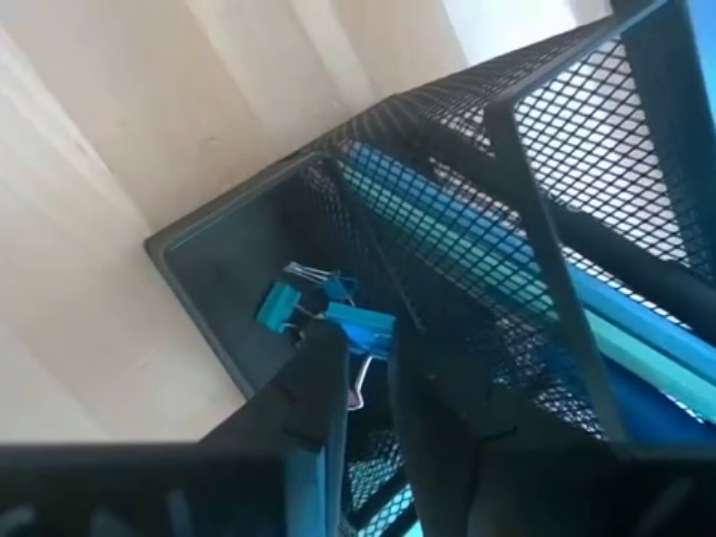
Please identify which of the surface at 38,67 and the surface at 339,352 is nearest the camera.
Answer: The surface at 339,352 is nearer.
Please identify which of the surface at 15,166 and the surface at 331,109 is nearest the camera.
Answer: The surface at 15,166 is nearer.
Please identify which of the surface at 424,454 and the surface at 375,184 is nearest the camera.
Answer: The surface at 424,454 is nearer.
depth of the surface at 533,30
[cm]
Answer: 22.5 centimetres from the camera.
